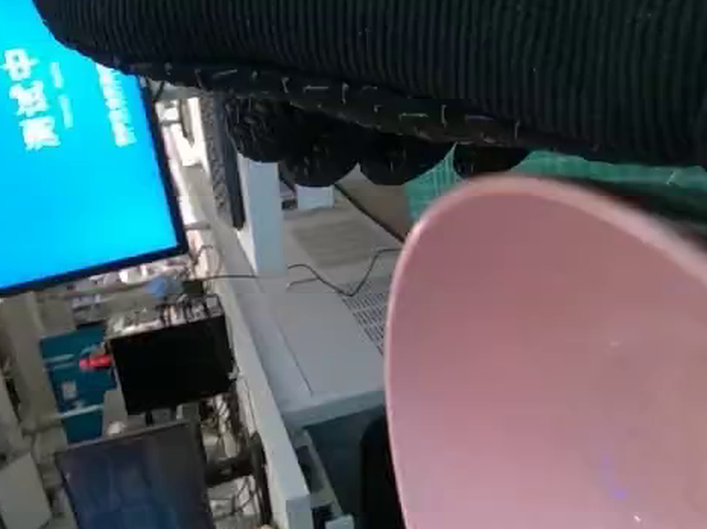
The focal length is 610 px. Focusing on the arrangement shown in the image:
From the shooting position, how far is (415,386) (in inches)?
5.68

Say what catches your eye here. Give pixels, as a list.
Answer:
- glove [475, 17]

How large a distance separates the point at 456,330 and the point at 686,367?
0.046 m

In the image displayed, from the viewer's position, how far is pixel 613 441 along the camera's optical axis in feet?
0.469

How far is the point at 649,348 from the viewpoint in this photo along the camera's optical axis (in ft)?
0.416

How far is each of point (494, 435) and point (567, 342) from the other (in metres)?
0.032

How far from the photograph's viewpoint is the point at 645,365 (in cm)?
12.9

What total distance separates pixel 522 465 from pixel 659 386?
38 mm

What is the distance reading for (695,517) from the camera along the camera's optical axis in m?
0.138

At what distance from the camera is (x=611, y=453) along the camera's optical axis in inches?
5.68

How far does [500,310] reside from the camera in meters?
0.128

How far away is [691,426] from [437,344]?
2.16 inches

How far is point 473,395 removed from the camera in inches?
5.64

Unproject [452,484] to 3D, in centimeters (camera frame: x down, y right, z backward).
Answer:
(5.4, 2.4, -15.4)

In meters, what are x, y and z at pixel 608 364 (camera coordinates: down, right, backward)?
(0.021, 0.053, -0.132)
